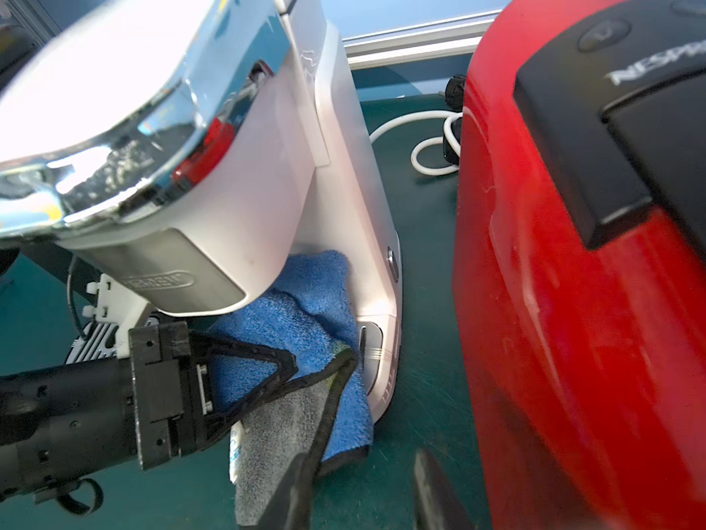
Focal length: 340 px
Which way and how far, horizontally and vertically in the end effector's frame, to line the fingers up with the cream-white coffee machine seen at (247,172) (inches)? Shift 1.7 inches left and 2.7 inches up.
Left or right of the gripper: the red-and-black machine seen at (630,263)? Confirmed: right.
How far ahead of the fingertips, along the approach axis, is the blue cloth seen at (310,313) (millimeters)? 158 millimeters or so.
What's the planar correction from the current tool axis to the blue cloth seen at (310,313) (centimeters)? To center the blue cloth seen at (310,313) on the tool axis, the gripper moves 3.3 centimeters left and 3.6 centimeters down.
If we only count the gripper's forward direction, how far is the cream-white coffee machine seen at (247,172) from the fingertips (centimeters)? 8.0 centimeters or so.
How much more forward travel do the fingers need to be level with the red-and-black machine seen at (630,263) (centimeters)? Roughly 1.1 centimeters.
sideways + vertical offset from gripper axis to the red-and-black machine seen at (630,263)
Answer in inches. Move the gripper 2.5 inches right and 2.3 inches up.
